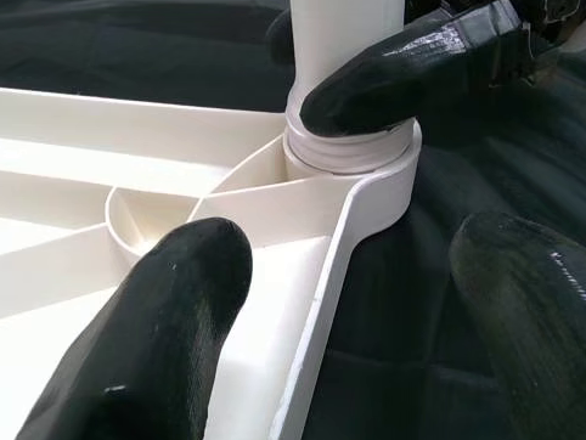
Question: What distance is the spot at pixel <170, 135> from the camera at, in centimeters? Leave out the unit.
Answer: 23

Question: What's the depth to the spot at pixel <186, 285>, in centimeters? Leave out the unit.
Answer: 7

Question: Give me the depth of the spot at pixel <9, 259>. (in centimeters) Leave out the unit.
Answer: 17

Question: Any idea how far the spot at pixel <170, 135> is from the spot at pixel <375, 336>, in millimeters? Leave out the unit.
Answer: 132

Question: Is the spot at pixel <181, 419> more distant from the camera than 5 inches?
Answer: nope

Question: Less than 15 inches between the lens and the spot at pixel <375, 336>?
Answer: yep

